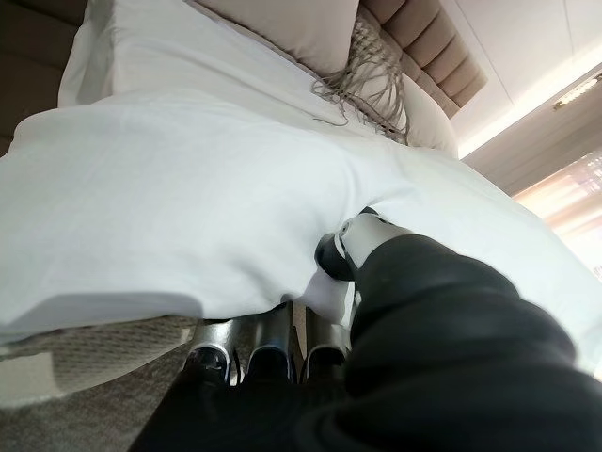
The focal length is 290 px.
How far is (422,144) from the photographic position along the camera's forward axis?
1.172 meters

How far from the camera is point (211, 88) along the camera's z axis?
45.6cm

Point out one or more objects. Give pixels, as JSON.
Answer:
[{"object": "headboard", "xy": [422, 43]}, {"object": "white cloth", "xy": [188, 216]}, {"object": "fringed beige cushion", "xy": [362, 67]}]
